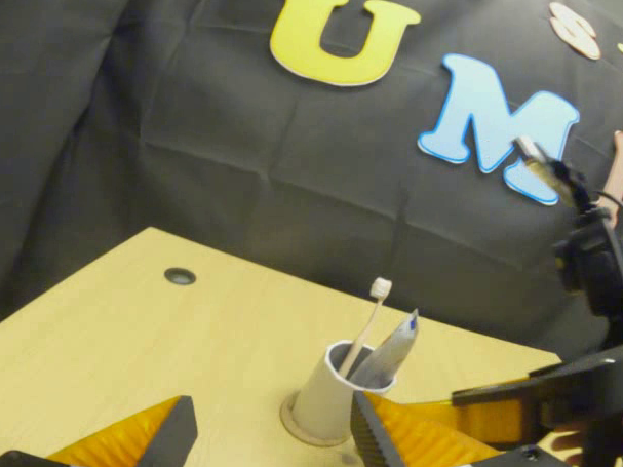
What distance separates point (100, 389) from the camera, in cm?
Around 27.7 centimetres.
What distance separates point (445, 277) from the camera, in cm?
Around 87.9 centimetres.
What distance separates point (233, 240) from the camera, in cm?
Around 87.2 centimetres.
